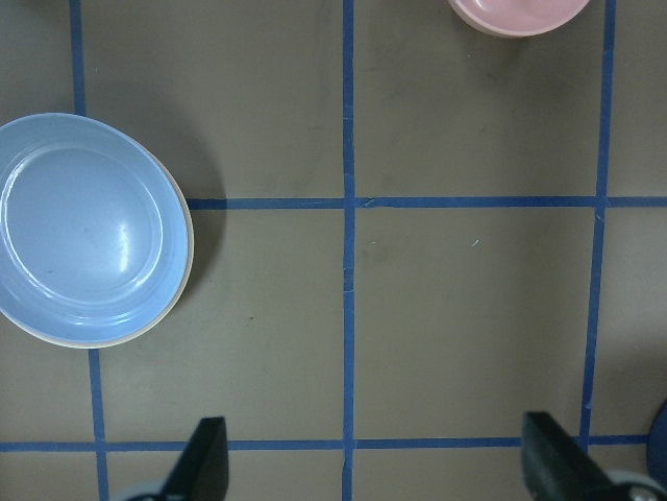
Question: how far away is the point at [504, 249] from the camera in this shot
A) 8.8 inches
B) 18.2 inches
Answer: B

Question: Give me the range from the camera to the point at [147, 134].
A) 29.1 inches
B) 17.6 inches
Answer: B

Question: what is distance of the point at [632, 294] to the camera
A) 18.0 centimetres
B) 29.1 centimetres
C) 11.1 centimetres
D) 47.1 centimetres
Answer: D

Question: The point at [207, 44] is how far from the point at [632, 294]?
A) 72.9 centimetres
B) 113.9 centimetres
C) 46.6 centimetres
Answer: C

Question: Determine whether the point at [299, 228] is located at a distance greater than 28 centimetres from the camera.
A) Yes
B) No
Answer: A

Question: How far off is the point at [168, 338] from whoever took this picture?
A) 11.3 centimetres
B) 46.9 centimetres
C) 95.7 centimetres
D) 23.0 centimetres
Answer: B

